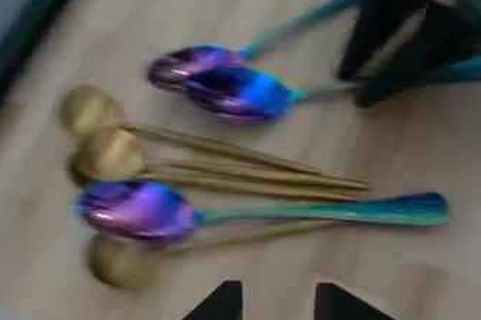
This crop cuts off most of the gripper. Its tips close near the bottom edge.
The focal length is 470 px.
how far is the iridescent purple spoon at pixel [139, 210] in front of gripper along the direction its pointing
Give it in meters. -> Approx. 0.155 meters.
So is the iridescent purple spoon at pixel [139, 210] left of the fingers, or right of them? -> From what I can see, left.
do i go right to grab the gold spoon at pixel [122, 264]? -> No.
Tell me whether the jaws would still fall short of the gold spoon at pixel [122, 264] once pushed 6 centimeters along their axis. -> Yes.
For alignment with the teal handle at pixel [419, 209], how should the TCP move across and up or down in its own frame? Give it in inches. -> You'd move 3.3 inches right and 0.8 inches down.
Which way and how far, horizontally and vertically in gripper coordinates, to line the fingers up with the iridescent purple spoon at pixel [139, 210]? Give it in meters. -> It's 0.069 meters left and 0.026 meters down.
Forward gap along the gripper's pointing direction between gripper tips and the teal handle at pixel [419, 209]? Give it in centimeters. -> Approximately 14.4 centimeters.
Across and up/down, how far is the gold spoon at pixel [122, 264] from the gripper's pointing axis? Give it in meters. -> Shift 0.079 meters left and 0.054 meters down.
